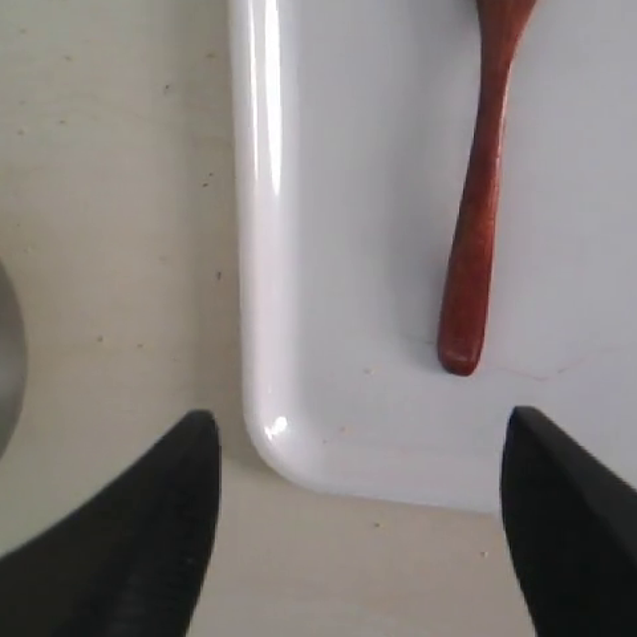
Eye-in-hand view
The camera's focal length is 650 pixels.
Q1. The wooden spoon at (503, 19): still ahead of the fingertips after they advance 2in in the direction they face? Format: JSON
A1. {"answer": true}

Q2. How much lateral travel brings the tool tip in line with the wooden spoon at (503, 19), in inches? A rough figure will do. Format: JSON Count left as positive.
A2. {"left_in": -2}

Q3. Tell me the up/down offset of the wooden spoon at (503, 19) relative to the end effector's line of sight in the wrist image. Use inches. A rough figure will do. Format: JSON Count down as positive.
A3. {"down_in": -3}

